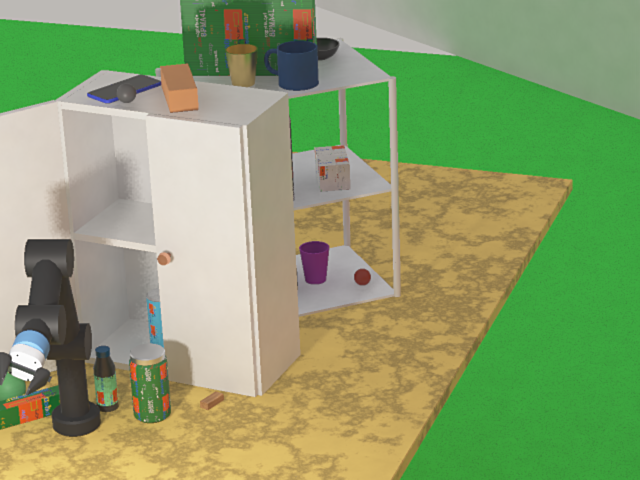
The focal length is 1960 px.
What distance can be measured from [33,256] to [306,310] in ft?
2.884

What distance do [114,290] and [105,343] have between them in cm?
11.9

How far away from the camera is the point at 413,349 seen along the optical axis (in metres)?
4.233

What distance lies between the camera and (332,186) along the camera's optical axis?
14.298 feet

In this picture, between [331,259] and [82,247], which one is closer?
[82,247]

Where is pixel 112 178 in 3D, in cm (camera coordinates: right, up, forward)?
(-44.6, 13.2, 422.6)

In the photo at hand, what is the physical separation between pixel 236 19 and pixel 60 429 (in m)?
0.971

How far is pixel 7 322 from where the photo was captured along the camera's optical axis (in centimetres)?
409.5

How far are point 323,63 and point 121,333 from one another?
745mm

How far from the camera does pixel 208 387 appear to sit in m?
4.104

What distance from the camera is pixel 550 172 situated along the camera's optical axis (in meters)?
7.317

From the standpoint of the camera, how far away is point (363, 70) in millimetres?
4306

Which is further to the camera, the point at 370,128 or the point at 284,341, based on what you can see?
the point at 370,128

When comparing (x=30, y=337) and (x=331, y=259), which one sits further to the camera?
(x=331, y=259)

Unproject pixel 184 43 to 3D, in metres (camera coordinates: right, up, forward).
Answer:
(-0.295, 0.428, 4.283)

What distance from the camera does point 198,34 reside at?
427.1cm

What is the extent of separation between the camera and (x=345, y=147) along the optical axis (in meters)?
4.595
